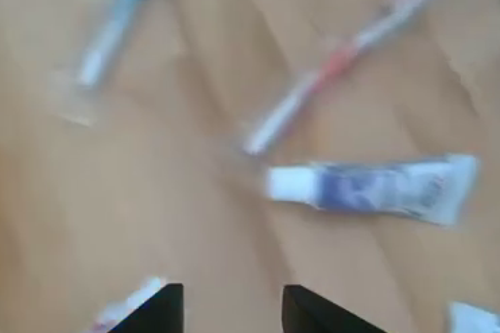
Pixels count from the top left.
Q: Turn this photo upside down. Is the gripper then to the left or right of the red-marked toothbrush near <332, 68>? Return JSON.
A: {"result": "right"}
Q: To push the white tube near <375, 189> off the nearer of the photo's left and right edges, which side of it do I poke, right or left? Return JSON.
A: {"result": "left"}
